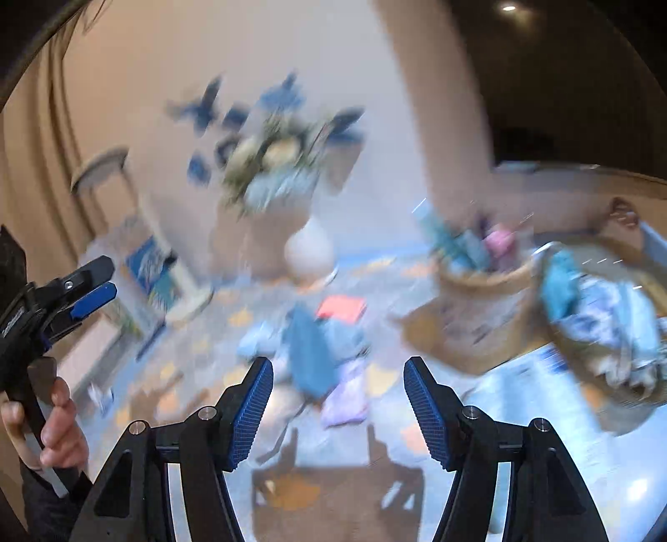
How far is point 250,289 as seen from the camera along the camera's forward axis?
51.3 centimetres

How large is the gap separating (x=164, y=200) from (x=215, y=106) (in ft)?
0.893

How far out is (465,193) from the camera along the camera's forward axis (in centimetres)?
40.3

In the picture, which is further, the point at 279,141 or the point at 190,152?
the point at 190,152

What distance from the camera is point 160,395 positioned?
0.353 metres

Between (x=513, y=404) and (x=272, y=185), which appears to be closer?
(x=513, y=404)

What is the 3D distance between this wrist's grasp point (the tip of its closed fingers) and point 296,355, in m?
0.127

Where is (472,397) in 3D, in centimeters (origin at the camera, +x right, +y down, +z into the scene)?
(13.2, 10.0, 21.0)

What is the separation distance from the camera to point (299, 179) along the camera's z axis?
0.340m

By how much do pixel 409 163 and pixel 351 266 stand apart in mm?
216

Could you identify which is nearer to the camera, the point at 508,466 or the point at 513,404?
the point at 508,466

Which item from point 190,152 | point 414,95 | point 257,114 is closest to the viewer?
point 414,95

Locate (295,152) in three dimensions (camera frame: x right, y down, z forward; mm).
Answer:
(-59, -204, 329)

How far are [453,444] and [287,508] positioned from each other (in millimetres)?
210

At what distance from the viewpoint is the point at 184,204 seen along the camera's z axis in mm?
497

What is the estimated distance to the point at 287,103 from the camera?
33.8 cm

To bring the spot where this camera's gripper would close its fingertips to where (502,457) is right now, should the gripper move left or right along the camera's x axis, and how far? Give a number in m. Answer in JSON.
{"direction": "right", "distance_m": 0.052}

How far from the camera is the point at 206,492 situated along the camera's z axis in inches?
1.65

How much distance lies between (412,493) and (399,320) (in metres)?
0.218

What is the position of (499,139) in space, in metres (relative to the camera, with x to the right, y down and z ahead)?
(0.231, -0.219, 0.261)

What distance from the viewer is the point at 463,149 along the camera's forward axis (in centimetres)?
34.8

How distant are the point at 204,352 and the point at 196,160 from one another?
1.266 ft

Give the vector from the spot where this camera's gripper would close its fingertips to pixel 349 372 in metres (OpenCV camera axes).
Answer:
(0.013, 0.047, 0.138)

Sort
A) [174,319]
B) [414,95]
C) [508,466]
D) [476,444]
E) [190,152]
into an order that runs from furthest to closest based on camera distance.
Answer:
[174,319] → [190,152] → [414,95] → [508,466] → [476,444]

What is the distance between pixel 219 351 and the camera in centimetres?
39.8

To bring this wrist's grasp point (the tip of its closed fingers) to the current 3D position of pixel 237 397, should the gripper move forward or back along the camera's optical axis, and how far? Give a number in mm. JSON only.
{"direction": "back", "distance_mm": 46}

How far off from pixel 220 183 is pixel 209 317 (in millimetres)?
281
